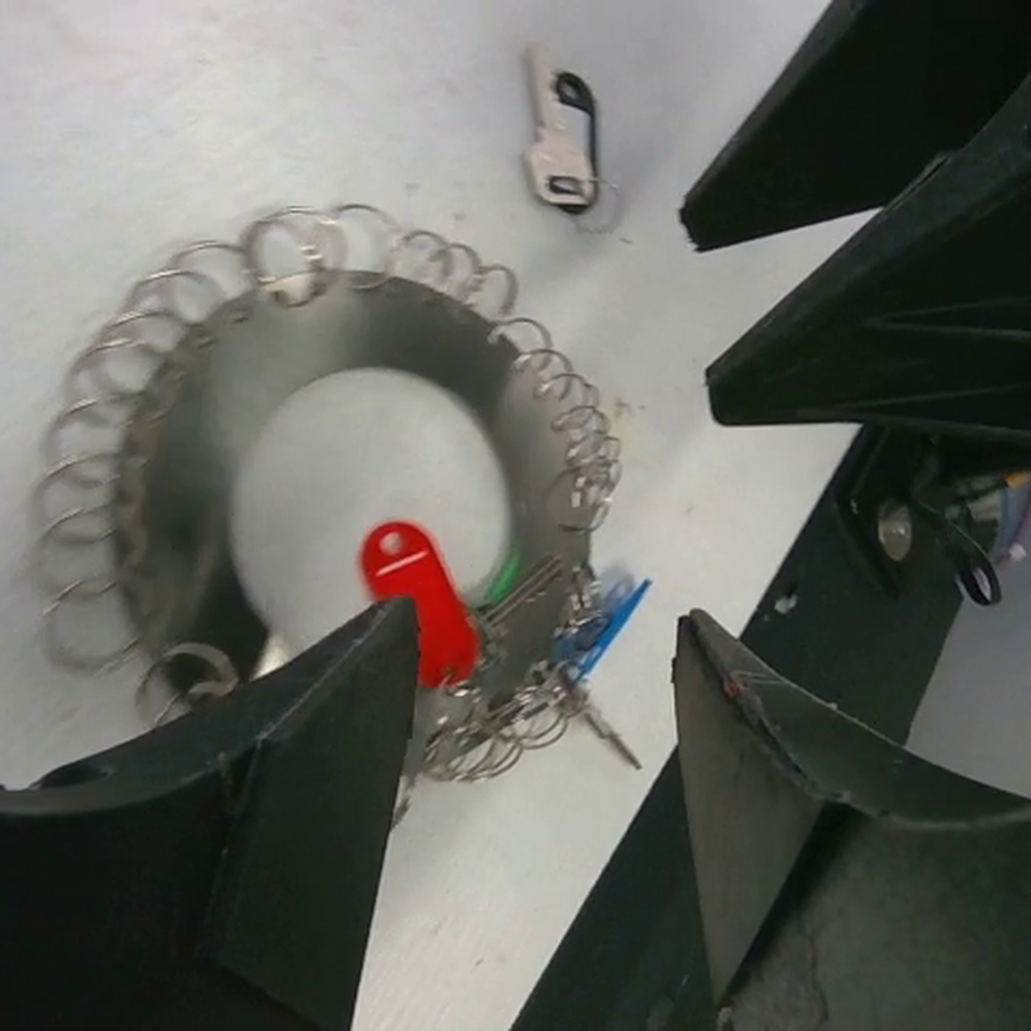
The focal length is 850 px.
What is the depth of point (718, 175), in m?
0.21
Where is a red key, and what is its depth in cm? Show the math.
Position in the image: (400, 563)
Endpoints: (382, 527), (460, 682)
Apparent span = sqrt((460 - 382)**2 + (682 - 527)**2) = 174 px
True span ~ 4.9 cm
Depth = focal length * true span / apparent span = 850 * 4.9 / 174 = 23.9 cm
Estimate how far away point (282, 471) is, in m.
0.22
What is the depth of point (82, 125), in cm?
19.2
